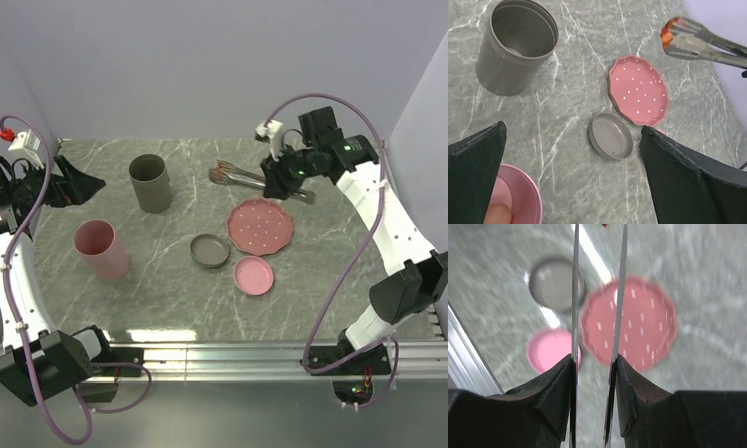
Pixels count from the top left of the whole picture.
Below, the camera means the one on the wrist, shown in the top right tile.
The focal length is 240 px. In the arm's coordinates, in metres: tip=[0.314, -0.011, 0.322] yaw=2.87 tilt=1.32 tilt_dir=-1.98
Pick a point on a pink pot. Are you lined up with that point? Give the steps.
Pink pot: pixel (519, 209)
Spot straight below the gripper: (514, 163)
Error right in the picture ≈ 0.038 m
Error up in the picture ≈ -0.053 m
Picture right, in the arm's axes = (cos(yaw), sin(yaw)) = (cos(2.87), sin(2.87)) = (-0.963, 0.268)
Picture up, in the arm's axes = (-sin(yaw), cos(yaw)) = (-0.268, -0.963)
Move = error right × picture right + error up × picture up = 0.038 × (-0.963, 0.268) + (-0.053) × (-0.268, -0.963) = (-0.022, 0.061) m
Goal = tip + move = (0.314, -0.011) + (-0.022, 0.061) = (0.292, 0.050) m
Length of the move = √((-0.022)² + 0.061²) = 0.065 m
Lined up (within 0.02 m)? 0.065 ≥ 0.02, so no
